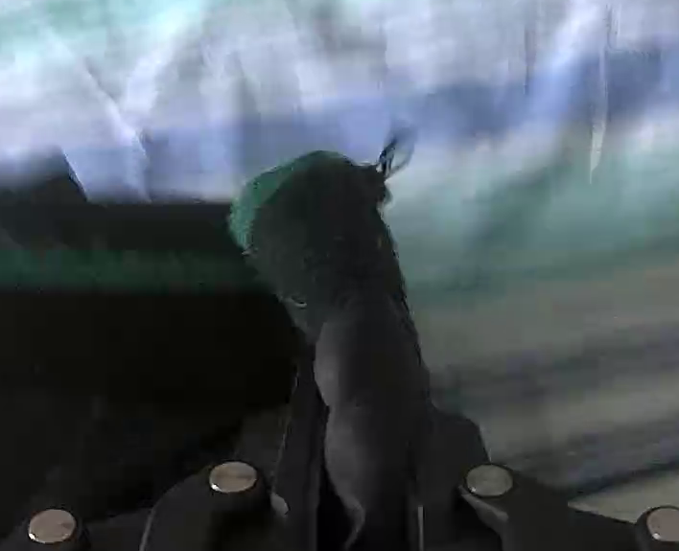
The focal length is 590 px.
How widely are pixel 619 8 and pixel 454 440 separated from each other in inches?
9.36

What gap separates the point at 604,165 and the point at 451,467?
15.4 cm

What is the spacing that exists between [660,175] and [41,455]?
0.698 ft

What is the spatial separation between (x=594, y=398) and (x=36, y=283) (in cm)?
15.4

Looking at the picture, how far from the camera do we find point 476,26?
9.81 inches

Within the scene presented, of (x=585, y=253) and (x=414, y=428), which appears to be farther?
(x=585, y=253)

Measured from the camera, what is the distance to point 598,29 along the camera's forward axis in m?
0.229

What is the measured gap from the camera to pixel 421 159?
8.38 inches

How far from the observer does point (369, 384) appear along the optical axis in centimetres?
9.3

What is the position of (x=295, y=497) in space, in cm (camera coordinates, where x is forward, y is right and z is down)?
(7.7, -0.6, 3.1)

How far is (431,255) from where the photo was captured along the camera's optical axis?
0.622 feet

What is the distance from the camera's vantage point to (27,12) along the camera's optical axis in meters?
0.345

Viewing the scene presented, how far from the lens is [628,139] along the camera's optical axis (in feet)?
0.650

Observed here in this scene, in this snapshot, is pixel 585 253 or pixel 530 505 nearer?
pixel 530 505

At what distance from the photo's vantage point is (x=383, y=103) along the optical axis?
0.765 ft

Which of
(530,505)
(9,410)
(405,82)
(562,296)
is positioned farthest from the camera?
(405,82)

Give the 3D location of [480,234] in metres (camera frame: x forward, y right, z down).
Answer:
(0.190, 0.047, -0.013)

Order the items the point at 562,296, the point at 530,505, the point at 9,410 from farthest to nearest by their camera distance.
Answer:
the point at 562,296 → the point at 9,410 → the point at 530,505

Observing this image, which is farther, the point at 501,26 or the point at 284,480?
the point at 501,26

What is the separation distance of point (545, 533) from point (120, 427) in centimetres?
9.9

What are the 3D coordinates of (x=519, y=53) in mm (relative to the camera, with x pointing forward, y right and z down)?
(234, 79, -96)

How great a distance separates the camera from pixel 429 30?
0.831 feet

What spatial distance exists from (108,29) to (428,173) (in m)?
0.225
